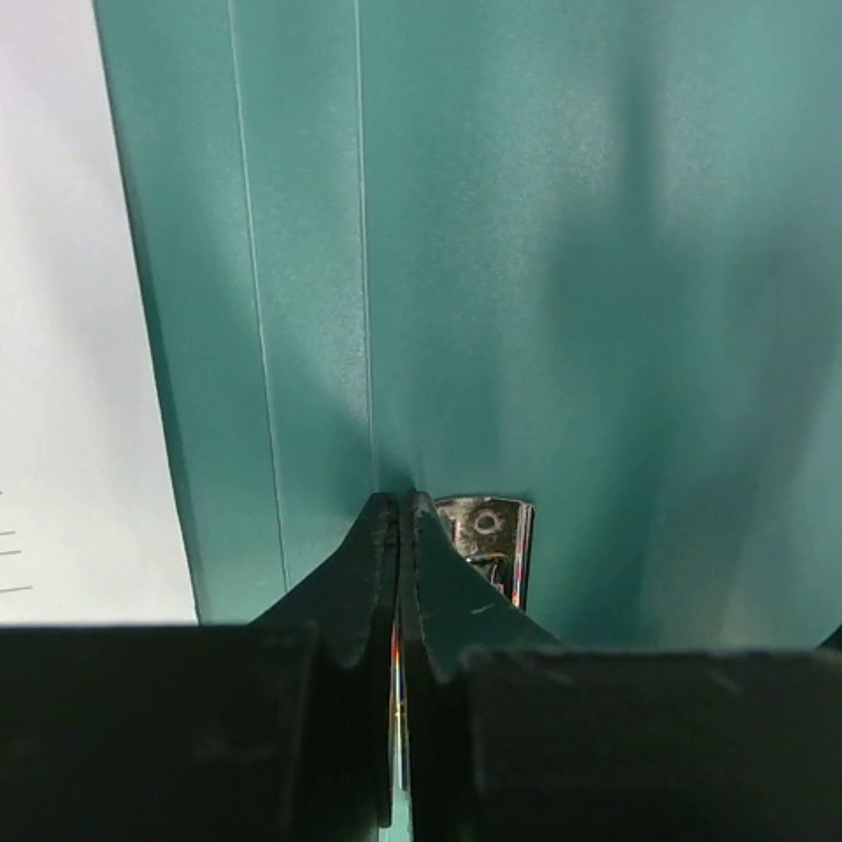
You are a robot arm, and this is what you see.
Operator: Along the gripper's pointing direction, how far is the fingertip plane from the folder at pixel x=614, y=264? I need it in m. No need to be exact.
Robot: 0.03 m
Operator: Relative to my gripper, is the folder at pixel x=614, y=264 on the left or the right?
[A] left [B] right
Robot: [B] right
Operator: In this picture, the metal clip at pixel x=492, y=532 is left of the gripper or right?
[A] right [B] left
Robot: [A] right
